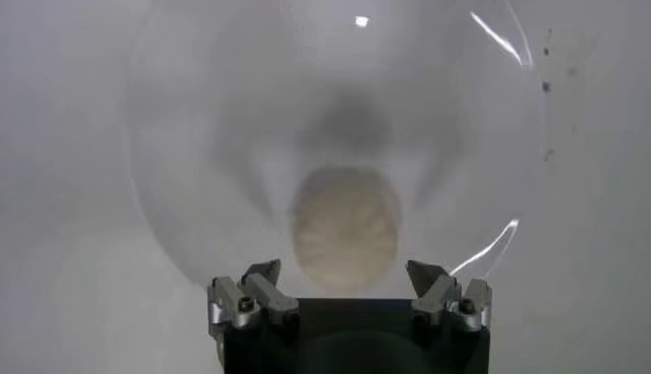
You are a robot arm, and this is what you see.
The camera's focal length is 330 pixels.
Operator: Compute the depth of the point at (601, 268) in camera coordinates.
Robot: Depth: 30.8cm.
Operator: Range to the point at (483, 58)?
Robot: It's about 26.5cm away.
Operator: I want to know how far the point at (271, 117) is from the camera.
Robot: Estimated at 25.6cm.
Operator: Compare the depth of the point at (362, 346) and the point at (109, 284). Which is farther?
Robot: Looks like the point at (109, 284).
Operator: is the point at (76, 207) further away than 11cm from cam
Robot: Yep.
Operator: How far from the camera would you say the point at (483, 169) is?
Robot: Depth: 28.1cm.
